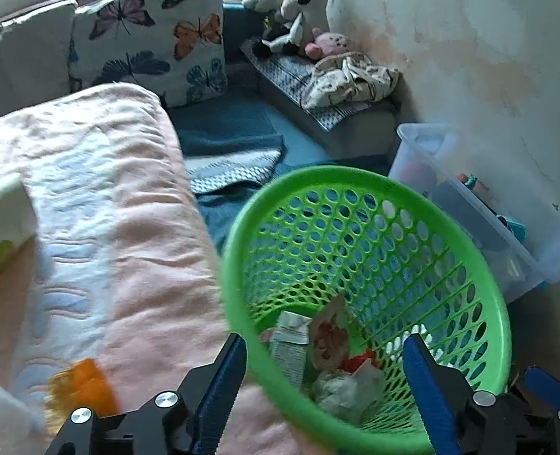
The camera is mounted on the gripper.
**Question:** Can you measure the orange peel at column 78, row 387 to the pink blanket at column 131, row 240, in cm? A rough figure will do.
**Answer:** 12cm.

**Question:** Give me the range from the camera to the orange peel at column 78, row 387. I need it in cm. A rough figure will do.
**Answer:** 12cm.

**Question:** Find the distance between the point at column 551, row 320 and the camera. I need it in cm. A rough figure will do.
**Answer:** 58cm.

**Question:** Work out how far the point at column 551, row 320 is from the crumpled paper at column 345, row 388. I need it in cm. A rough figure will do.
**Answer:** 72cm.

